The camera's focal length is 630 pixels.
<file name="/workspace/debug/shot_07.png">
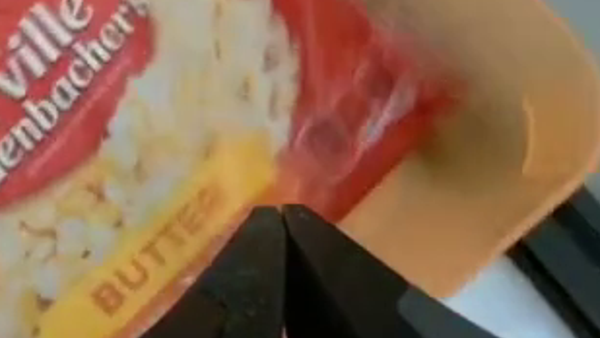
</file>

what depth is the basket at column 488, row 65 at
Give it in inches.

roughly 5.3 inches

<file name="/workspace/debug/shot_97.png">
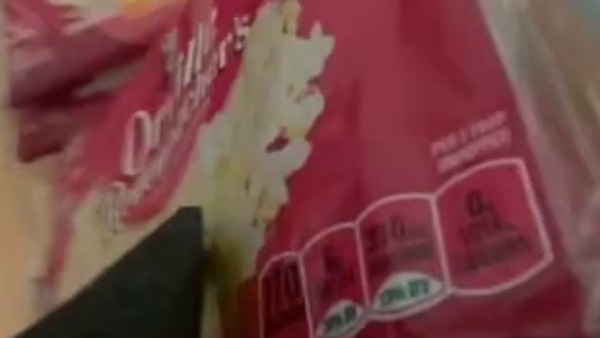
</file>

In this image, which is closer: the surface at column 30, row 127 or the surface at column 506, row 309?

the surface at column 506, row 309

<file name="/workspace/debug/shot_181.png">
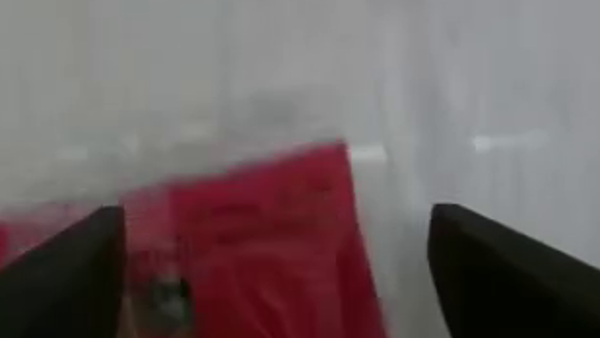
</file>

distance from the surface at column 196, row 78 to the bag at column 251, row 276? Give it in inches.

roughly 1.7 inches

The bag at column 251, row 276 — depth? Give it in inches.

roughly 4.5 inches

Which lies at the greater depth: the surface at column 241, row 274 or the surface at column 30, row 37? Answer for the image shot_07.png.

the surface at column 30, row 37

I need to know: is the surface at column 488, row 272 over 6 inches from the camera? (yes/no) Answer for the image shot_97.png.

no

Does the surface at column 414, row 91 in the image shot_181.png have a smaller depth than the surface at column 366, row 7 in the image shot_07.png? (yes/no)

yes

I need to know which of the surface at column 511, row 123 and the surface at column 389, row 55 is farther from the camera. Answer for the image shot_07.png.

the surface at column 389, row 55

